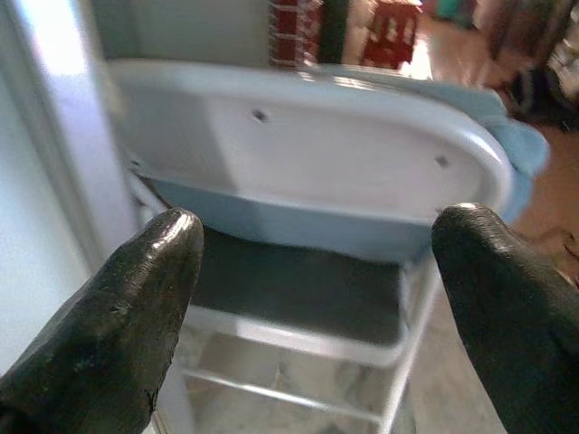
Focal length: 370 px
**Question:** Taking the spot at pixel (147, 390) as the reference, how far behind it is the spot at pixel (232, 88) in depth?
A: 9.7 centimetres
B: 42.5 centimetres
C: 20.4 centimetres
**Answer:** C

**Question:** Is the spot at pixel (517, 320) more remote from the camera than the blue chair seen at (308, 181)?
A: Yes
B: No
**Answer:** B

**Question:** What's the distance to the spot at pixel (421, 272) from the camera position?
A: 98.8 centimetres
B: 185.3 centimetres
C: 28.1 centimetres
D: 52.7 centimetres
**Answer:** D

